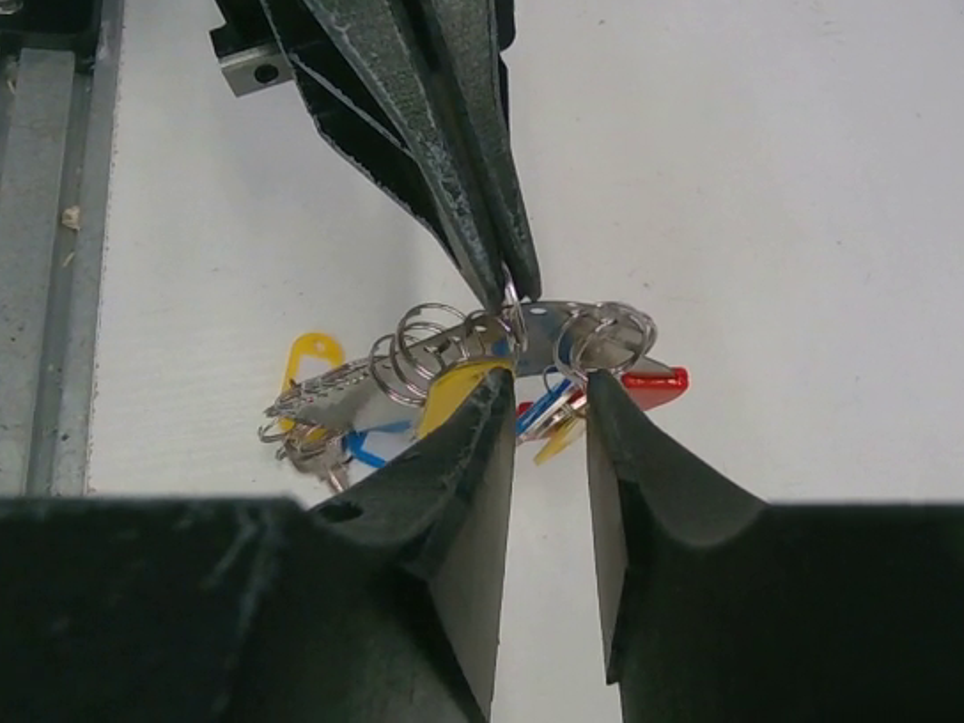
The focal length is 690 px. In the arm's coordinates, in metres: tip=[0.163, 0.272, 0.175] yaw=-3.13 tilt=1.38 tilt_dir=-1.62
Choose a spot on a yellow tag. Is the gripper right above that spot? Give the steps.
Yellow tag: pixel (312, 346)
Spot straight below the gripper: (437, 519)
Offset right in the image ≈ -0.060 m
Offset up in the image ≈ 0.069 m
Image right, in the arm's axes = (cos(yaw), sin(yaw)) = (cos(-3.13), sin(-3.13)) = (-1.000, -0.012)
Image up, in the arm's axes = (-sin(yaw), cos(yaw)) = (0.012, -1.000)
Move = offset right × image right + offset up × image up = -0.060 × (-1.000, -0.012) + 0.069 × (0.012, -1.000) = (0.061, -0.068) m
Goal = tip + move = (0.163, 0.272) + (0.061, -0.068) = (0.224, 0.204) m
Distance to move = √(0.061² + (-0.068)²) = 0.091 m
Lined up (within 0.02 m)? 0.091 ≥ 0.02, so no
